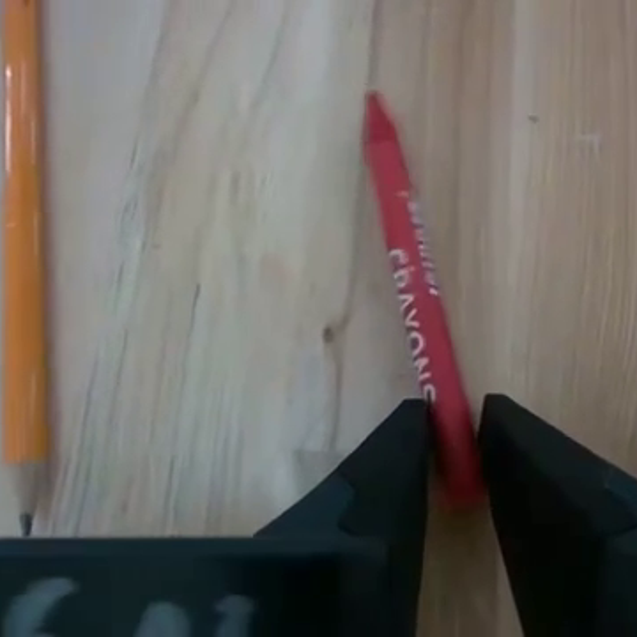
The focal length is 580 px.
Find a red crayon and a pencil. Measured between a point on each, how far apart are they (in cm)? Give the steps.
Red crayon: pixel (413, 291), depth: about 9.8 cm
Pencil: pixel (23, 230), depth: about 11.2 cm
Gap in the image plane: about 7.7 cm
Depth gap = 11.2 - 9.8 = 1.4 cm
Straight-line distance = sqrt(gap in the image plane^2 + depth gap^2) = sqrt(7.7^2 + 1.4^2) = 7.8 cm
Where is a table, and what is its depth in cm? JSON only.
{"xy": [183, 266], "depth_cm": 10.7}
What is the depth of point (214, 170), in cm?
11.0
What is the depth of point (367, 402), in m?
0.099
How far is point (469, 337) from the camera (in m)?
0.100
